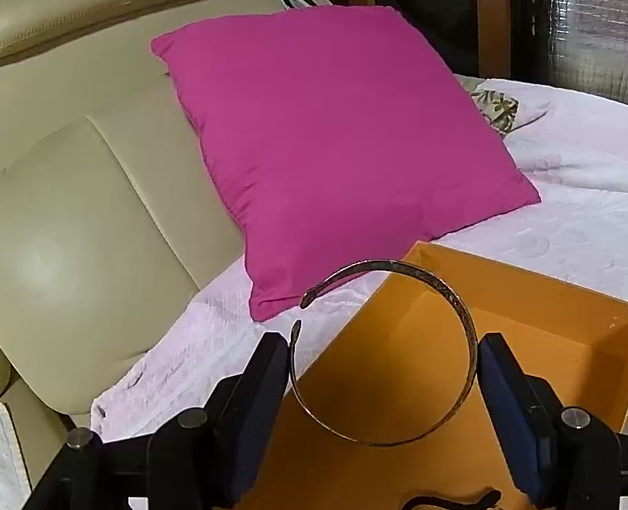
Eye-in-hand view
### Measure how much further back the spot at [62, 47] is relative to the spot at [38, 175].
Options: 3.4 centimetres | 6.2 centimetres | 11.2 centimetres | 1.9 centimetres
6.2 centimetres

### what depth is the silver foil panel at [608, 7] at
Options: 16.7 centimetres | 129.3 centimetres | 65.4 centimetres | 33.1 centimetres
65.4 centimetres

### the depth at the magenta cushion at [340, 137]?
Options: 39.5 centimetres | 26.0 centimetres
39.5 centimetres

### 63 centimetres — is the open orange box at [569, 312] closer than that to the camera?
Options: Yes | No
Yes

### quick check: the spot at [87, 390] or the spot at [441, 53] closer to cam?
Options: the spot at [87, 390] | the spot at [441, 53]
the spot at [87, 390]

